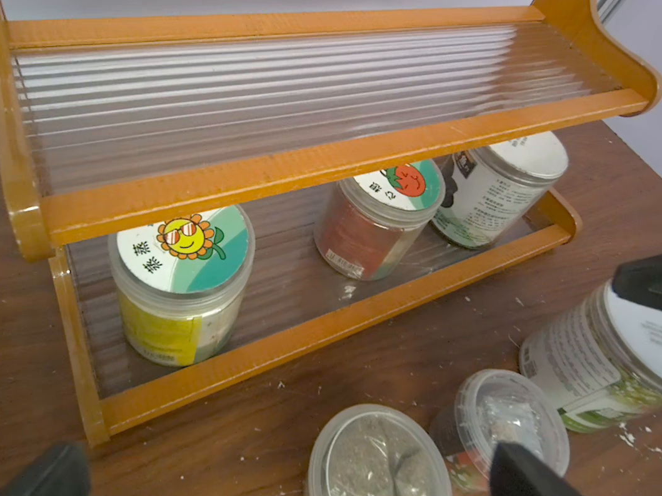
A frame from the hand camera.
I need to center on the sunflower jar at <181, 285>. Shift left or right?
(A) right (B) left
Answer: (B) left
How far forward is the sunflower jar at <181, 285>, measured from the fingertips along where the gripper points?
(A) 36 millimeters (B) 67 millimeters (C) 126 millimeters (D) 19 millimeters
Answer: (C) 126 millimeters
